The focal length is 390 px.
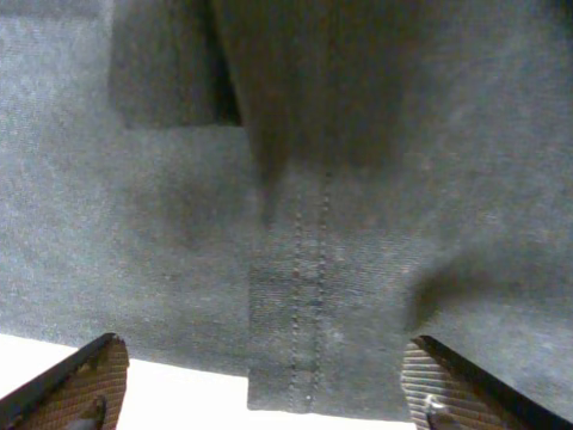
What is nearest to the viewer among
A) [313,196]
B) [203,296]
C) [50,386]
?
[50,386]

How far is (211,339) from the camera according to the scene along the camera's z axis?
13.5 centimetres

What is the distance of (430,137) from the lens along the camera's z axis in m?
0.093

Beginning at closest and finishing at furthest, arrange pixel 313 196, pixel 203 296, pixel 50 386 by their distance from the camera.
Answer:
pixel 50 386 < pixel 313 196 < pixel 203 296

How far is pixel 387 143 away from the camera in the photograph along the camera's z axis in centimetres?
9.5

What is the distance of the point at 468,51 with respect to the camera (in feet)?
0.272

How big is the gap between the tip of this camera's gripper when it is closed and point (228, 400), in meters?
0.067

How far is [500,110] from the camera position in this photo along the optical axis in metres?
0.089

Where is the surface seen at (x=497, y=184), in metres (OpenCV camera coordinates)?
(0.051, -0.007, 0.097)

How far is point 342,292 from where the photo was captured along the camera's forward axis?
0.116m

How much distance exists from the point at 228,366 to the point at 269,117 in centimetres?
9.1

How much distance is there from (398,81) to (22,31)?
0.093 meters

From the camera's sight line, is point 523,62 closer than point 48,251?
Yes

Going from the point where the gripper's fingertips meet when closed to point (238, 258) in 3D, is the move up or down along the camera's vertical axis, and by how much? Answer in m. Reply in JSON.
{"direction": "up", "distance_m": 0.021}

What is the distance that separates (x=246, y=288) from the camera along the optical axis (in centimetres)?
12.2

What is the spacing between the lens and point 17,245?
128 mm

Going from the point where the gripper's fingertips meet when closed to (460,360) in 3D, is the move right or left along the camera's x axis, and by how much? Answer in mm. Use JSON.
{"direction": "right", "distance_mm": 40}

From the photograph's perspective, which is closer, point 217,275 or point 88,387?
point 88,387

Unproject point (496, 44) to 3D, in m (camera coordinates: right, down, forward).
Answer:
(0.043, -0.035, 0.082)

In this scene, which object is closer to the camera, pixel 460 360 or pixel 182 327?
pixel 460 360

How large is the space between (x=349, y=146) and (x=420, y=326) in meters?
0.060

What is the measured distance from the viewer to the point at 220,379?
143mm

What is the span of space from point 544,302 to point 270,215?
8.0 centimetres

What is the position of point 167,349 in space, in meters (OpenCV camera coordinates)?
(-0.044, 0.049, 0.140)

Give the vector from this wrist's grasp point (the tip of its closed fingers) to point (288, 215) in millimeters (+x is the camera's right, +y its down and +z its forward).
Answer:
(6, -34, 14)

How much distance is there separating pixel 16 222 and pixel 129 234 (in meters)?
0.041
